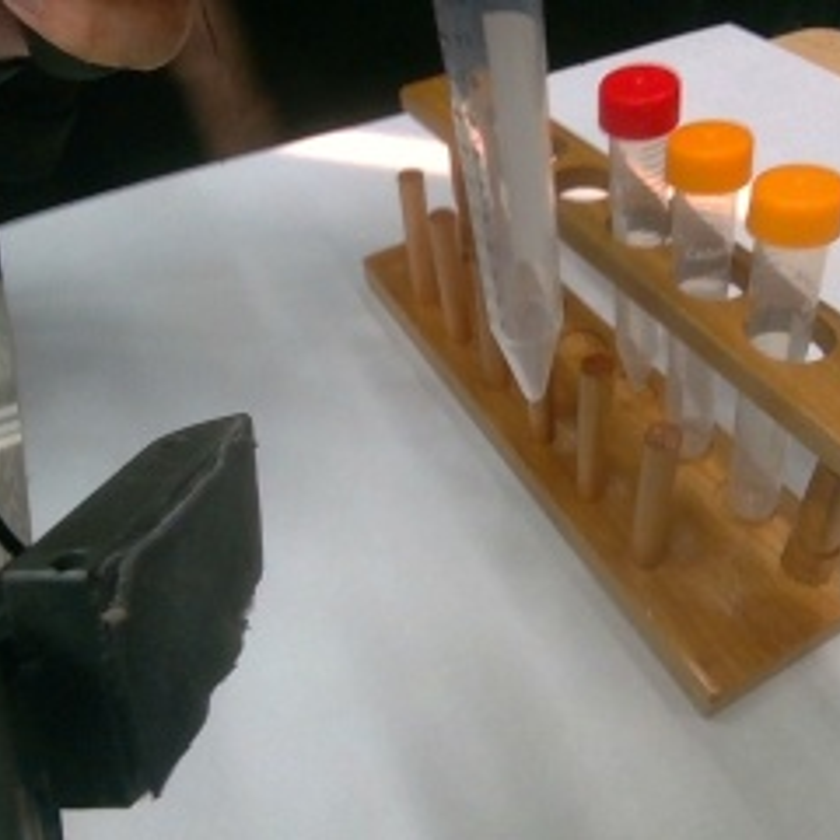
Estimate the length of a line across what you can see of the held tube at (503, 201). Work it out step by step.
True size ≈ 1.7 cm
Edge pixels: (469, 207), (556, 193)
Size in pixels = sqrt((556 - 469)^2 + (207 - 193)^2) = 88 px
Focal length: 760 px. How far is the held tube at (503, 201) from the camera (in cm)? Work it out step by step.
Distance from the camera = focal length * true size / size in pixels = 760 * 1.7 / 88 = 14.7 cm
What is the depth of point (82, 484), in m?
0.289
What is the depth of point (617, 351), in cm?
27.8
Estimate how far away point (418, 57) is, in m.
1.192
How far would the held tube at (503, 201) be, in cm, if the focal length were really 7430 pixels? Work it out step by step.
Distance from the camera = focal length * true size / size in pixels = 7430 * 1.7 / 88 = 143.5 cm
